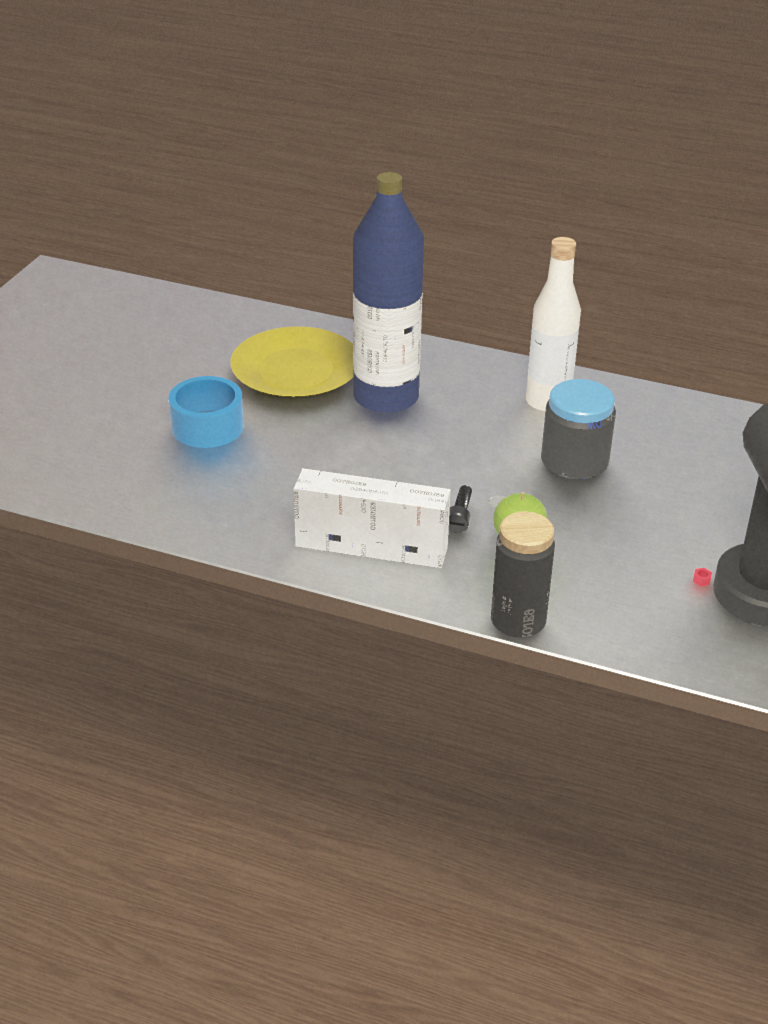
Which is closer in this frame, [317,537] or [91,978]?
[317,537]

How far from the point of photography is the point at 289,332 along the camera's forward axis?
6.564 feet

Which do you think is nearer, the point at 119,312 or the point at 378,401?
the point at 378,401

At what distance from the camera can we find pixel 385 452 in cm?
180.1

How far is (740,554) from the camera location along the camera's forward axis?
159.6cm

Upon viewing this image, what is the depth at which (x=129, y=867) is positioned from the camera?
2288 millimetres

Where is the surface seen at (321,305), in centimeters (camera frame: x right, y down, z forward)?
(-16.2, -53.7, 370.1)

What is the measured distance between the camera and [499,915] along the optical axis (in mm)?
2224

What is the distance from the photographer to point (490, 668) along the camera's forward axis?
104.51 inches

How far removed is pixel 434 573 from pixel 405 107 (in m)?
3.421

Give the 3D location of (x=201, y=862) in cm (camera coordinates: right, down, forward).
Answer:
(-29.4, 56.6, 229.7)

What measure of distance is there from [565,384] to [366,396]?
27.3 cm

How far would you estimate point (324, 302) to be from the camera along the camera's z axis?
12.183 ft

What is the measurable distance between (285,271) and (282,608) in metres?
1.355

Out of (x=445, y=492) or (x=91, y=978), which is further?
(x=91, y=978)

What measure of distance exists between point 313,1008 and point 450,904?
0.914ft

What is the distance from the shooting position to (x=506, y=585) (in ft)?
4.893

